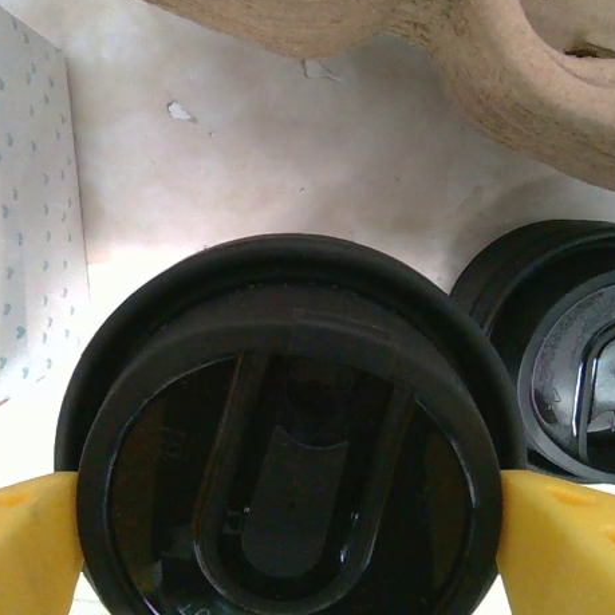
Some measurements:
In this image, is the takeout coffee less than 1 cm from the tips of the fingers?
no
